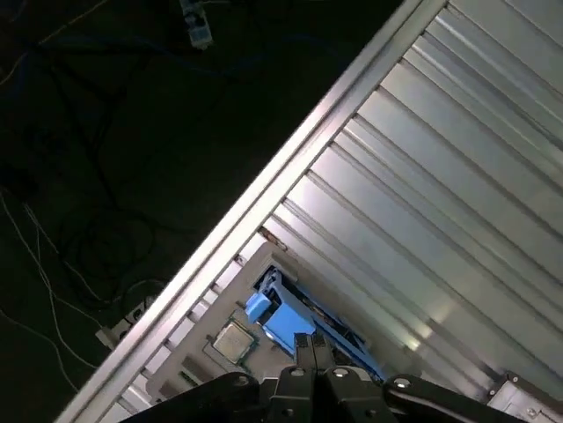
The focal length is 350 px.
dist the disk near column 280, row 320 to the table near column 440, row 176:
10.0 inches.
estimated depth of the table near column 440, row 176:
14.6 inches.
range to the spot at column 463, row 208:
14.6 inches.
